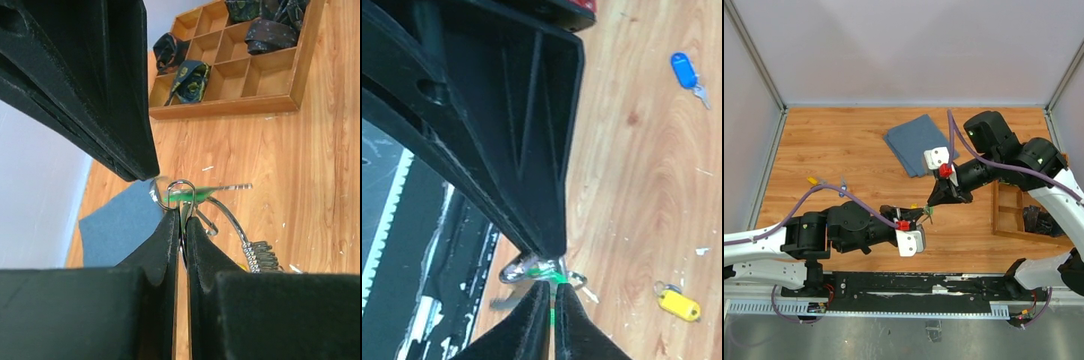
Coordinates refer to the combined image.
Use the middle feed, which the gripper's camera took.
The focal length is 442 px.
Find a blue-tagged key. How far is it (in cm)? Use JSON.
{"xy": [682, 69], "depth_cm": 53.2}
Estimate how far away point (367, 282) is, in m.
0.48
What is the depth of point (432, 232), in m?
0.49
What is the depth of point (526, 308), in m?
0.12
